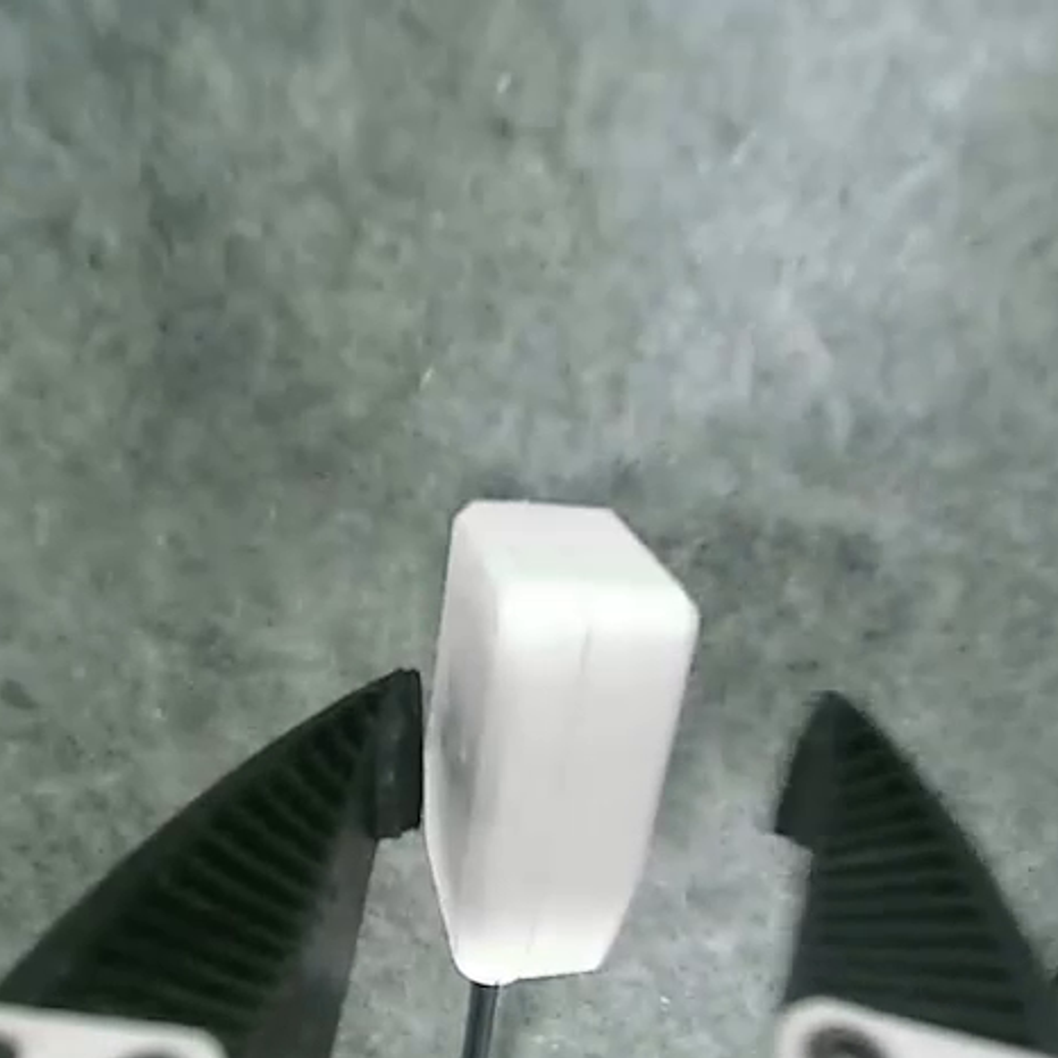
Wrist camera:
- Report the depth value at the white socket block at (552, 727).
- Its depth is about 4.3 inches.
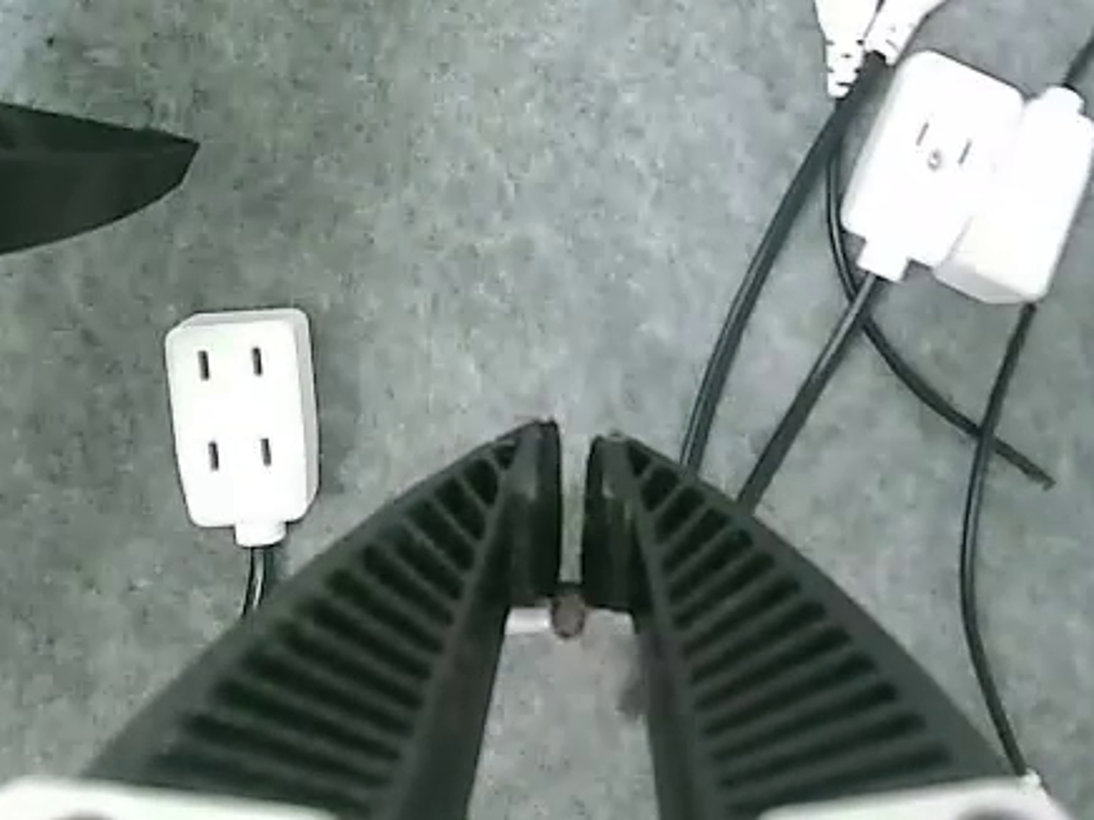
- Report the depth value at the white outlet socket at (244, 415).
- Its depth is about 11.0 inches.
